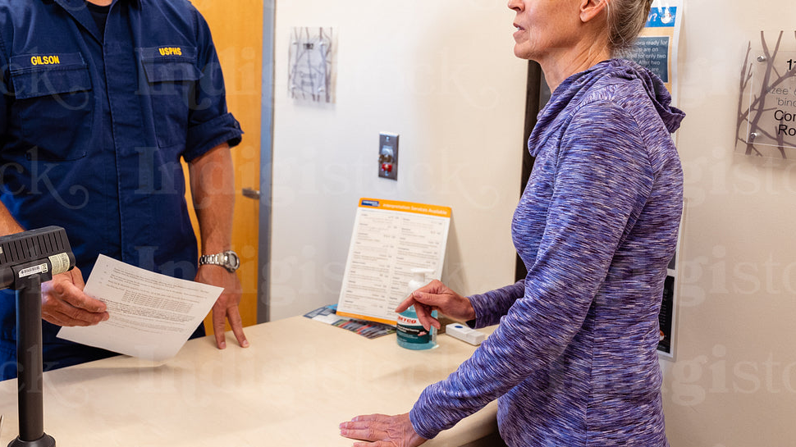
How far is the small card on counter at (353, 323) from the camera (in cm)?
175.3
